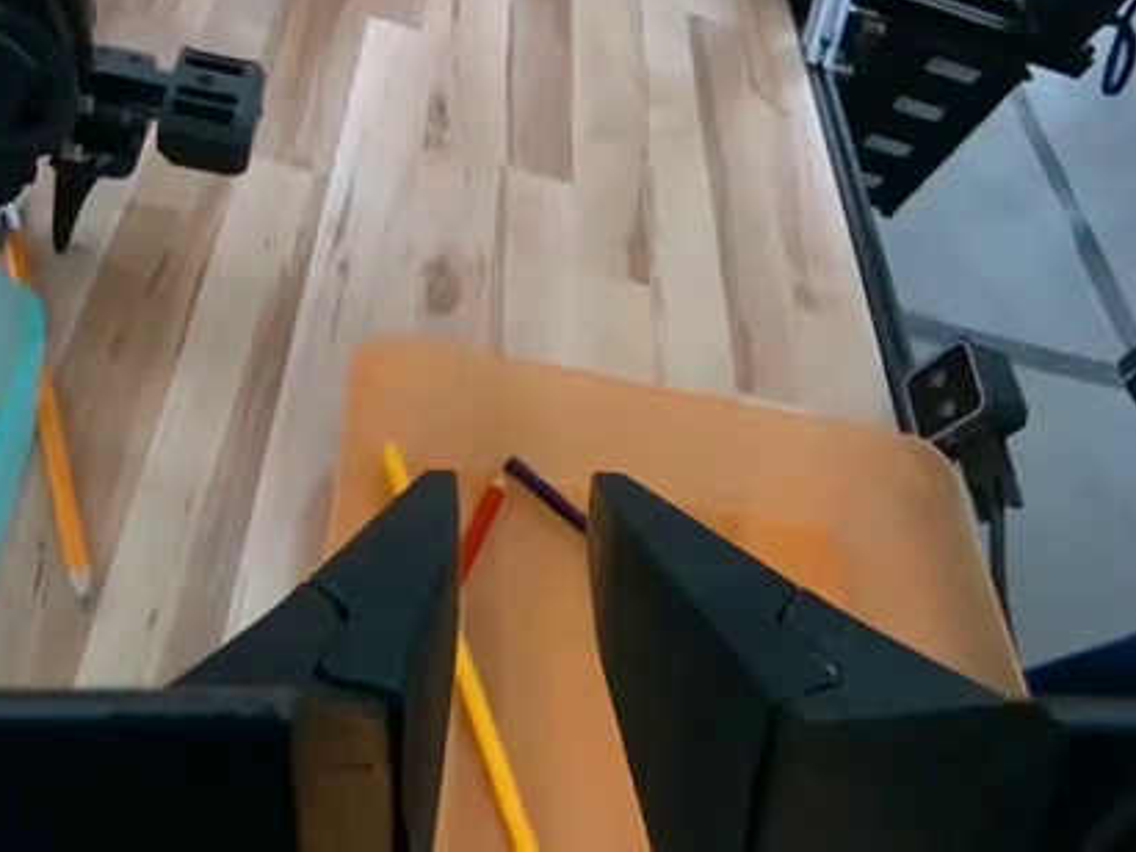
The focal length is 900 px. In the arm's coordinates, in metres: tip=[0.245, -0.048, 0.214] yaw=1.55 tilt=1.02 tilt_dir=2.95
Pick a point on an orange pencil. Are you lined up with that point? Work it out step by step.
Orange pencil: at (67, 510)
Going straight down, the gripper lands at: (304, 838)
Offset right in the picture ≈ -0.095 m
Offset up in the picture ≈ 0.100 m
Picture right, in the arm's axes = (cos(yaw), sin(yaw)) = (cos(1.55), sin(1.55)) = (0.021, 1.000)
Picture up, in the arm's axes = (-sin(yaw), cos(yaw)) = (-1.000, 0.021)
Move = offset right × picture right + offset up × picture up = -0.095 × (0.021, 1.000) + 0.100 × (-1.000, 0.021) = (-0.102, -0.093) m
Goal = tip + move = (0.245, -0.048) + (-0.102, -0.093) = (0.143, -0.141) m
Distance to move = √((-0.102)² + (-0.093)²) = 0.138 m
Lined up (within 0.02 m)? 0.138 ≥ 0.02, so no
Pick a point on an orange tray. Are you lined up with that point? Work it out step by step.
Orange tray: at (827, 493)
Going straight down, the gripper lands at: (304, 838)
Offset right in the picture ≈ 0.214 m
Offset up in the picture ≈ 0.141 m
Picture right, in the arm's axes = (cos(yaw), sin(yaw)) = (cos(1.55), sin(1.55)) = (0.021, 1.000)
Picture up, in the arm's axes = (-sin(yaw), cos(yaw)) = (-1.000, 0.021)
Move = offset right × picture right + offset up × picture up = 0.214 × (0.021, 1.000) + 0.141 × (-1.000, 0.021) = (-0.137, 0.217) m
Goal = tip + move = (0.245, -0.048) + (-0.137, 0.217) = (0.108, 0.169) m
Distance to move = √((-0.137)² + 0.217²) = 0.257 m
Lined up (within 0.02 m)? 0.257 ≥ 0.02, so no
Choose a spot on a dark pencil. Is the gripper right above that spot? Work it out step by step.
Dark pencil: at (521, 468)
Going straight down, the gripper lands at: (304, 838)
Offset right in the picture ≈ 0.076 m
Offset up in the picture ≈ 0.141 m
Picture right, in the arm's axes = (cos(yaw), sin(yaw)) = (cos(1.55), sin(1.55)) = (0.021, 1.000)
Picture up, in the arm's axes = (-sin(yaw), cos(yaw)) = (-1.000, 0.021)
Move = offset right × picture right + offset up × picture up = 0.076 × (0.021, 1.000) + 0.141 × (-1.000, 0.021) = (-0.139, 0.079) m
Goal = tip + move = (0.245, -0.048) + (-0.139, 0.079) = (0.106, 0.031) m
Distance to move = √((-0.139)² + 0.079²) = 0.160 m
Lined up (within 0.02 m)? 0.160 ≥ 0.02, so no
